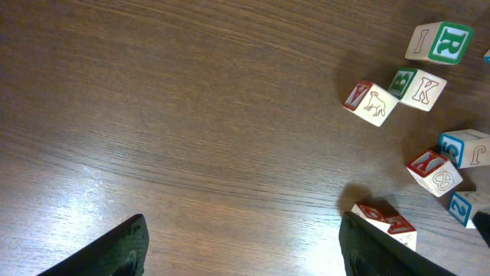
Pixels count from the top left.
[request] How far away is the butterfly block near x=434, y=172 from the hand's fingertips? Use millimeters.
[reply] 241
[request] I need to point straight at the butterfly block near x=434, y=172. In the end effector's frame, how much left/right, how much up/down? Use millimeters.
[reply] 188 to the right, then 67 down
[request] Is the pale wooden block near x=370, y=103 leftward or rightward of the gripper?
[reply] right
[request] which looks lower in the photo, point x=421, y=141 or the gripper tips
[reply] the gripper tips
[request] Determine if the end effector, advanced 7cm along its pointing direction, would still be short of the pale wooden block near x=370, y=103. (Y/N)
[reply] Y
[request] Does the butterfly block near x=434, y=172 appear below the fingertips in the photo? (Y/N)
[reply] N
